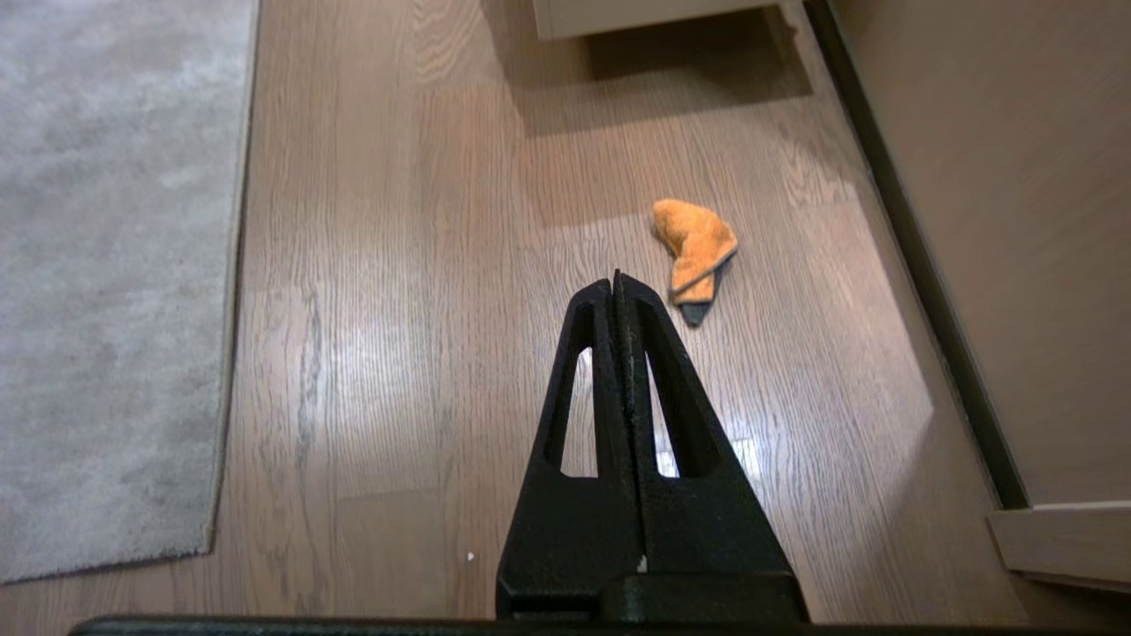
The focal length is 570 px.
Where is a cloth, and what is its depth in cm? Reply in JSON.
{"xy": [695, 248], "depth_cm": 70.0}
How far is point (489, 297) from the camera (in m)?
0.752
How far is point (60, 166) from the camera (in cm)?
86.8
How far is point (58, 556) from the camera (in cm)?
66.3
